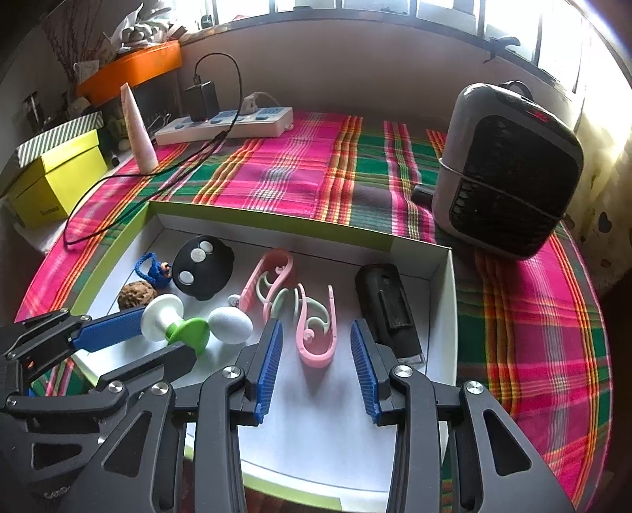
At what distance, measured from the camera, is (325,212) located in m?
0.207

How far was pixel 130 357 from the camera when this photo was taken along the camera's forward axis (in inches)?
4.98

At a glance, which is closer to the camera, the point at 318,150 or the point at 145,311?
the point at 145,311

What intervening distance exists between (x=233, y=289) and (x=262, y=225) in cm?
4.8

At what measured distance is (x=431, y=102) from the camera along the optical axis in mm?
354

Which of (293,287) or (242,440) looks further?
(293,287)

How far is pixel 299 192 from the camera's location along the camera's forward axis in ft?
0.731

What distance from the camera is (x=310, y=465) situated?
0.095 metres

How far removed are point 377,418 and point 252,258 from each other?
0.454 feet

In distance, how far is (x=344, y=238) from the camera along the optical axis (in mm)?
152

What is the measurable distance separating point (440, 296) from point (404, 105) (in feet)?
1.395

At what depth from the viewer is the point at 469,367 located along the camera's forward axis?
122mm

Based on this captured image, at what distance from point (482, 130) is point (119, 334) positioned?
10.17 inches

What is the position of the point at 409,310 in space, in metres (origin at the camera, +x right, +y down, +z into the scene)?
(0.053, 0.025, 0.125)

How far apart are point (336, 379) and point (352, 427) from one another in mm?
29

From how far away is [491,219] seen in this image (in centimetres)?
14.6

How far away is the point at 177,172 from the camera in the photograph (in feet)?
0.889

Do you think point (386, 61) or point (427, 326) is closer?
point (427, 326)

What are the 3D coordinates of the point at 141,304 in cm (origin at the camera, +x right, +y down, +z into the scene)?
(-11.4, 2.6, 13.0)

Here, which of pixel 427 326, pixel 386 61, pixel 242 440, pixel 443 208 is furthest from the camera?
pixel 386 61

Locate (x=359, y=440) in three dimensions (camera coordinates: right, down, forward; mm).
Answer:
(24, 93, 102)

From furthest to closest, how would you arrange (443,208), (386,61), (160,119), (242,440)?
(160,119)
(386,61)
(443,208)
(242,440)

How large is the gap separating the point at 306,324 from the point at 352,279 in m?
0.050
